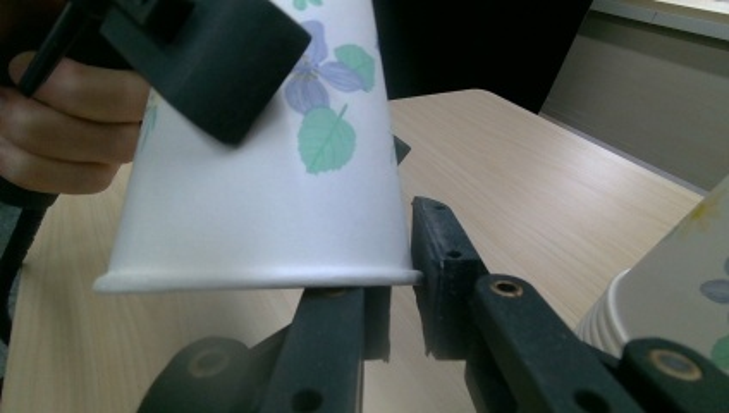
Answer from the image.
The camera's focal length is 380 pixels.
Q: When you look at this picture and think about how far things are from the camera, which would you say is nearer, the spot at (140,269) or the spot at (105,326)?
A: the spot at (140,269)
Q: Tell me the distance from the camera to the spot at (147,193). (in feet)
A: 0.2 ft
Q: What's the distance to the spot at (623,52) from the camera position, in feet?
A: 4.6 ft
Q: Which one is farther, camera-wise: the spot at (600,112) or the spot at (662,23)?
A: the spot at (600,112)
